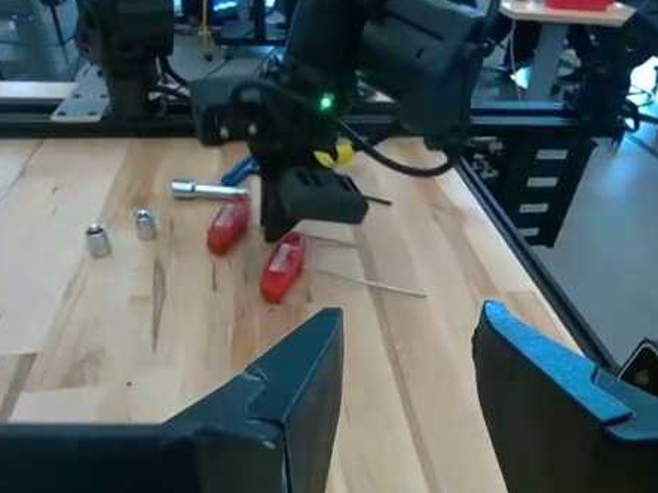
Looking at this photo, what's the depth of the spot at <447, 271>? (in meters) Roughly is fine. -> 0.39 meters, roughly.
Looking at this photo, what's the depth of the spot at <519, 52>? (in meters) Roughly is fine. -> 2.78 meters, roughly.
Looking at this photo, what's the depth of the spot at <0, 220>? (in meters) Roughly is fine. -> 0.43 meters, roughly.
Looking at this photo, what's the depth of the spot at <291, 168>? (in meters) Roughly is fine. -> 0.35 meters, roughly.
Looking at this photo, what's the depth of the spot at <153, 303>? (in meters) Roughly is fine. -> 0.35 meters, roughly.
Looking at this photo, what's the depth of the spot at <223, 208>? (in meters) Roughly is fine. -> 0.43 meters, roughly.
